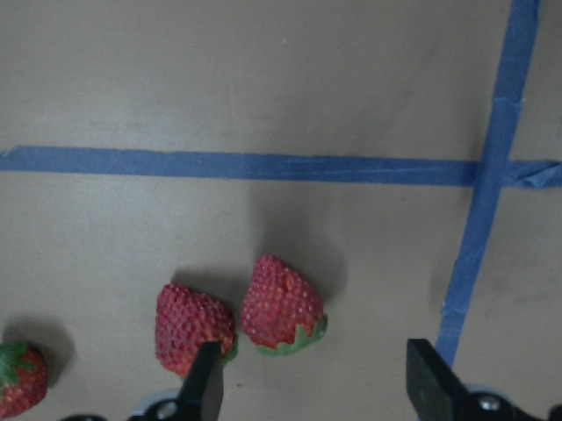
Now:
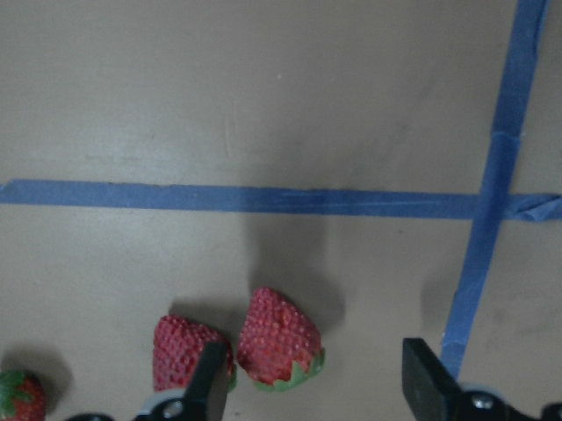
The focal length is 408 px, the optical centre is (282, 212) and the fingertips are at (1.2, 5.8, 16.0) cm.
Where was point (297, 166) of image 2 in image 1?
[301, 132]
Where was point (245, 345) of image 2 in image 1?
[249, 309]
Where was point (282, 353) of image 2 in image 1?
[286, 317]
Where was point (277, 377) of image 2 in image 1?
[280, 340]
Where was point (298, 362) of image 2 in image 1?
[302, 325]
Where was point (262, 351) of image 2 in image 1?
[265, 315]
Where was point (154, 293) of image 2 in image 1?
[157, 262]
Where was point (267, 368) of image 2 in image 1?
[271, 332]
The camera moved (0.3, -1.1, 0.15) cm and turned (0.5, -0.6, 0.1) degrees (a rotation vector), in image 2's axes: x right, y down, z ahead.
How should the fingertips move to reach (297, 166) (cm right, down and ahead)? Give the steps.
Same point in image 1: (301, 132)
Lens distortion: small
With the camera's turn undone = (301, 132) rotated by (-0.5, 0.6, -0.1) degrees = (305, 136)
Parallax in y = 136 - 166 = -30 px
Pixels from centre = 136 - 212 = -76 px
Depth = (focal length × move down - pixels from centre × move ahead) / parallax = (408 × (-1.1) - (-76) × 0.15) / (-30) = (-448.8 - (-11.4)) / (-30) = -437.4 / (-30) = 14.6 cm
Right of the camera = (x - centre x) × depth / focal length = (297 - 282) × 14.6 / 408 = 0.5 cm
Down from the camera = (y - centre y) × depth / focal length = (166 - 212) × 14.6 / 408 = -1.6 cm
From the fingertips = (right, down, depth) - fingertips = (0.5, -1.6, 14.6) - (1.2, 5.8, 16.0) = (-0.7, -7.4, -1.4) cm
Between the fingers? no
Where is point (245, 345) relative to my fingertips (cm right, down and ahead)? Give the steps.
Same point in image 1: (249, 309)
Lens distortion: small
With the camera's turn undone = (249, 309) rotated by (-0.5, 0.6, -0.1) degrees = (253, 313)
Parallax in y = 313 - 345 = -32 px
Pixels from centre = 313 - 212 = 101 px
Depth = (focal length × move down - pixels from centre × move ahead) / parallax = (408 × (-1.1) - 101 × 0.15) / (-32) = (-448.8 - 15.15) / (-32) = -463.95 / (-32) = 14.5 cm
Right of the camera = (x - centre x) × depth / focal length = (245 - 282) × 14.5 / 408 = -1.3 cm
Down from the camera = (y - centre y) × depth / focal length = (345 - 212) × 14.5 / 408 = 4.7 cm
From the fingertips = (right, down, depth) - fingertips = (-1.3, 4.7, 14.5) - (1.2, 5.8, 16.0) = (-2.5, -1.1, -1.5) cm
Between the fingers? maybe
